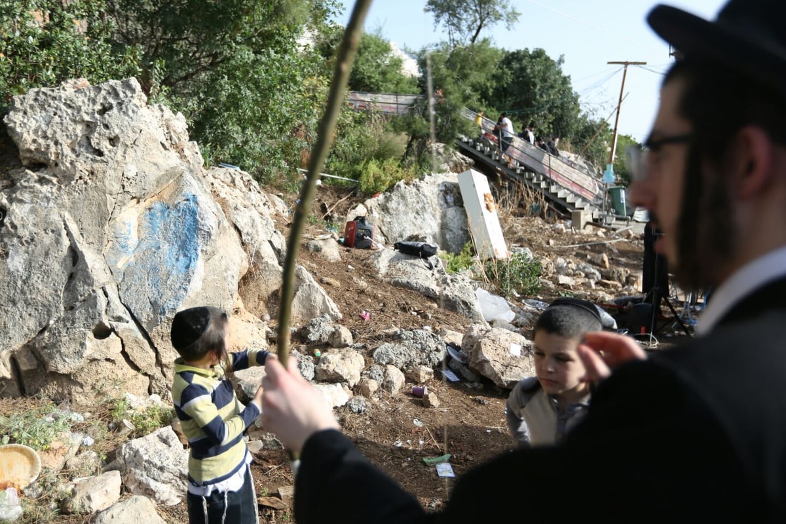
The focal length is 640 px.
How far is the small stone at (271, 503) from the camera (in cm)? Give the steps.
Edge pixels: (257, 500), (289, 505)
Real span ≈ 22.1 cm
Span in the image = √((289 - 257)² + (505 - 500)²) = 32 px
Depth = focal length × real span / span in the image = 640 × 22.1 / 32 = 442.0 cm
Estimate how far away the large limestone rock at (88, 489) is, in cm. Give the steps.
Edge pixels: (62, 504), (121, 486)
Real span ≈ 38.4 cm
Span in the image = √((121 - 62)² + (504 - 486)²) = 62 px
Depth = focal length × real span / span in the image = 640 × 38.4 / 62 = 396.4 cm
